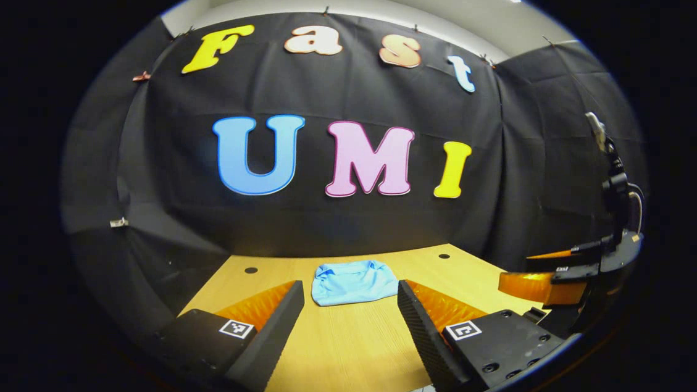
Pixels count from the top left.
Input: What's the depth to the shirt at (x=354, y=282)? (Unit: centimeters) Return JSON.
Output: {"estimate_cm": 62.0}
Input: Could you estimate how far point (x=249, y=275) is from the camera? (Unit: centimeters) Return JSON.
Output: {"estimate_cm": 60.6}
Input: How far away from the viewer does point (x=404, y=273) sit? (Unit: centimeters) Return JSON.
Output: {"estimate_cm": 67.4}
